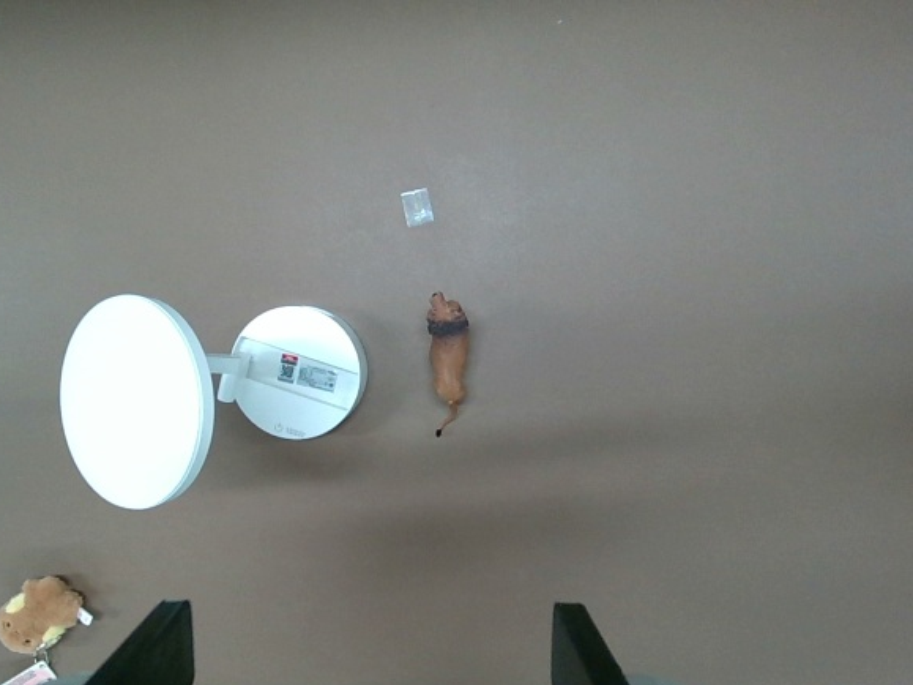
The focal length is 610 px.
the tan plush toy located at <32, 622> width estimate ... 5.6 cm
physical length of the tan plush toy located at <32, 622> ... 8.3 cm
the tan plush toy located at <32, 622> z distance from camera ... 58.5 cm
